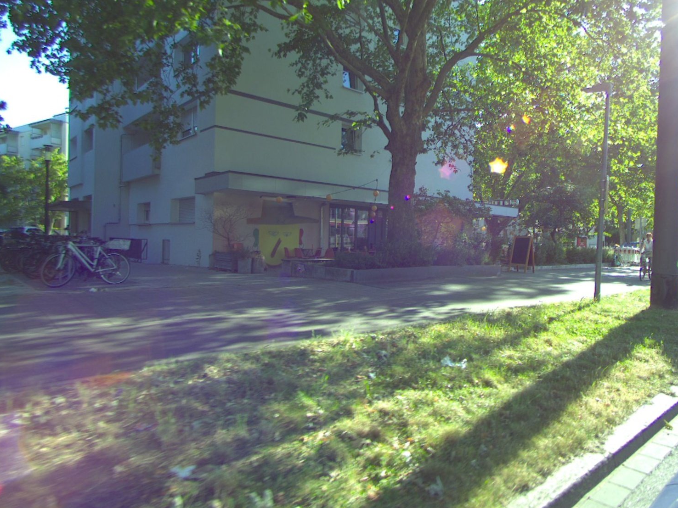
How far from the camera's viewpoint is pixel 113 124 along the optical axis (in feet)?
29.1

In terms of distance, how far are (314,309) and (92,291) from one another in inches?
156

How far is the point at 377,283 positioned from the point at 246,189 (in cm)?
688

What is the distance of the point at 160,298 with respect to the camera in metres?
7.42

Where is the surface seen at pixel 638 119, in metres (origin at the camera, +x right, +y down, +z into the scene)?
(8.53, -3.69, 13.06)

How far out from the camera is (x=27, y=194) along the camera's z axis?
5229cm

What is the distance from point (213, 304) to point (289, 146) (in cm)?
1211

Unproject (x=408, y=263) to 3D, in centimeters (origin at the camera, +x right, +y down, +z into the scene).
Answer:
(193, 25, 1270)

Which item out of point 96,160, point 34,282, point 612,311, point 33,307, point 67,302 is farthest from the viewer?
point 96,160

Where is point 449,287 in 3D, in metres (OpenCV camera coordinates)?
(2.58, 0.75, 10.78)

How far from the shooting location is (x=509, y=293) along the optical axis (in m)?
10.2

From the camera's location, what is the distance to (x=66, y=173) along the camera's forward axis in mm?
26618

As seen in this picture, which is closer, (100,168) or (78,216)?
(100,168)

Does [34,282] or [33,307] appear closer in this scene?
[33,307]

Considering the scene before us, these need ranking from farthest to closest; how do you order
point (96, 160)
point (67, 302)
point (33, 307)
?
point (96, 160) → point (67, 302) → point (33, 307)

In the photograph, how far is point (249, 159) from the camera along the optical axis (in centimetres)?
1696

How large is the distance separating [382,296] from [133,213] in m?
18.2

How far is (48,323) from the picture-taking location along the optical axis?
5.37m

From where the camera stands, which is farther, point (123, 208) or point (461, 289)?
point (123, 208)

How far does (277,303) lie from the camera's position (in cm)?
744

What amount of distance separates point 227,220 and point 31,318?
35.9 feet

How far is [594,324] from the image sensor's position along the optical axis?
7.46 m

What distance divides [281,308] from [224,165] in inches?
416
